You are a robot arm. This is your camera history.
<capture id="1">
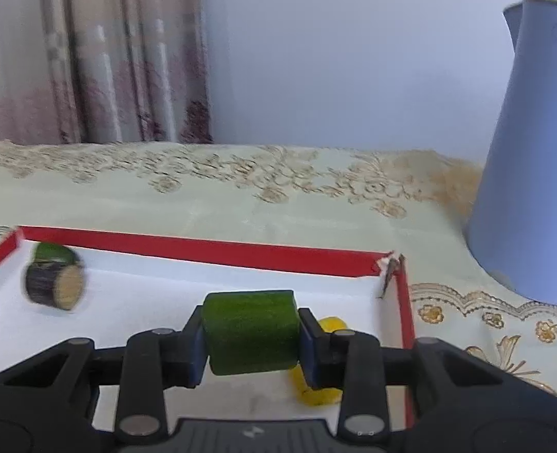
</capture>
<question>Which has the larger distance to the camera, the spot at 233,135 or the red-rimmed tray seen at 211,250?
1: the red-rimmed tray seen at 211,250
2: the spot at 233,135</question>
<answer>2</answer>
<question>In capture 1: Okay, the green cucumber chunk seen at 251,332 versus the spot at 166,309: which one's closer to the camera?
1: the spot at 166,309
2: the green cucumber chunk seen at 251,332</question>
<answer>2</answer>
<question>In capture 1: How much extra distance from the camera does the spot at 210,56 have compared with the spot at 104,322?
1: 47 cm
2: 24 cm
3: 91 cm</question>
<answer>3</answer>
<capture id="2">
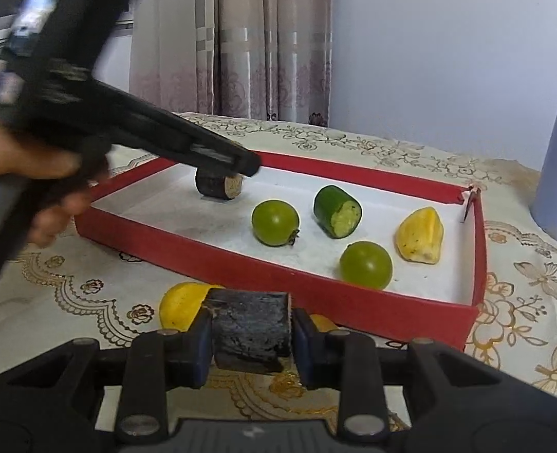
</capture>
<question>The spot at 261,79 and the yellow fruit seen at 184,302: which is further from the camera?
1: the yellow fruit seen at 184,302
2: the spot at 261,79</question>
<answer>2</answer>
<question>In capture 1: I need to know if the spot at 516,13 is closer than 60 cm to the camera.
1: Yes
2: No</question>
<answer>1</answer>
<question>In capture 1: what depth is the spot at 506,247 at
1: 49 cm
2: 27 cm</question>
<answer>2</answer>
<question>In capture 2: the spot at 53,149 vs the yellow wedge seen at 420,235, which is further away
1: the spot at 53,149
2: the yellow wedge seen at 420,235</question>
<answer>2</answer>
